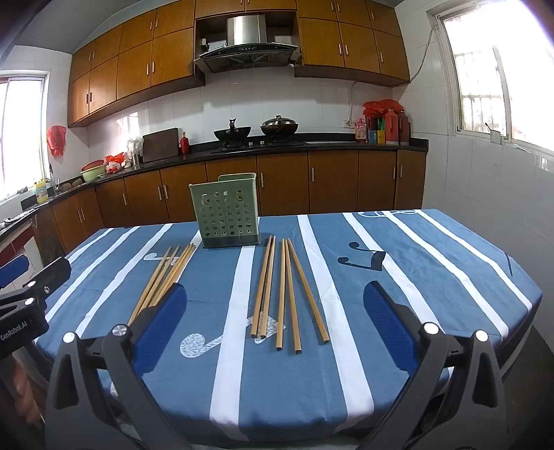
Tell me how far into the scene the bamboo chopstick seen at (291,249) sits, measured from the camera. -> Roughly 0.420 metres
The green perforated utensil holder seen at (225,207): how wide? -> Roughly 0.130 metres
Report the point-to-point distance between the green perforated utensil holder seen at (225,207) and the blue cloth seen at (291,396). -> Roughly 0.349 metres
